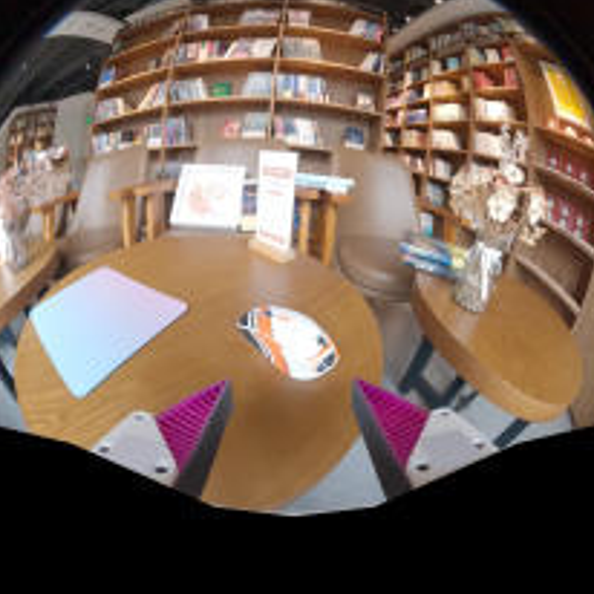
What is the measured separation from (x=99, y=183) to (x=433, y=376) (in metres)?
1.833

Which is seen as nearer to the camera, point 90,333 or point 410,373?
point 90,333

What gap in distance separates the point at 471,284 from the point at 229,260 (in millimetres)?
468

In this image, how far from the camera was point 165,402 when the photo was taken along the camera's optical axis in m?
0.203

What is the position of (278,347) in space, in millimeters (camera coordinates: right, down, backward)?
(-19, 53, -260)

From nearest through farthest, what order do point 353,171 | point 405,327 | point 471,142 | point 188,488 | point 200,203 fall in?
point 188,488 < point 200,203 < point 353,171 < point 405,327 < point 471,142

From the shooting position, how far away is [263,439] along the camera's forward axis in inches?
7.50

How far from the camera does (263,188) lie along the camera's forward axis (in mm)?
477

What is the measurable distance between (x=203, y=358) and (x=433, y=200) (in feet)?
9.706

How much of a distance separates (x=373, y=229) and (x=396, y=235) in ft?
0.405

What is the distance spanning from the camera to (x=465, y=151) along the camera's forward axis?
1.621 m

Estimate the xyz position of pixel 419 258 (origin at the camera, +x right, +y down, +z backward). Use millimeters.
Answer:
(289, -89, -540)

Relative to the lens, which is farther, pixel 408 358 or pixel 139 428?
pixel 408 358

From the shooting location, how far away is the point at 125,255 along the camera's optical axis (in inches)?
17.95

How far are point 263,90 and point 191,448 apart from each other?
2039 millimetres

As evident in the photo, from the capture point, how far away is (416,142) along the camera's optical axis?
2.529 meters

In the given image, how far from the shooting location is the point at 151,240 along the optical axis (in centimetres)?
53.3

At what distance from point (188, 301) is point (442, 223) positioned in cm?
280.6

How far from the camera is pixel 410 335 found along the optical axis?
50.62 inches

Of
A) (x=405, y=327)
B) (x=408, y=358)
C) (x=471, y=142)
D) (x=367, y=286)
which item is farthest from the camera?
(x=471, y=142)

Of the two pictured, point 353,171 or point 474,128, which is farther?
point 474,128

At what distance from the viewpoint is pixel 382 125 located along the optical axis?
1540 millimetres

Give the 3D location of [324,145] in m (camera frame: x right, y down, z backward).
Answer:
(0.234, -1.265, -1.837)
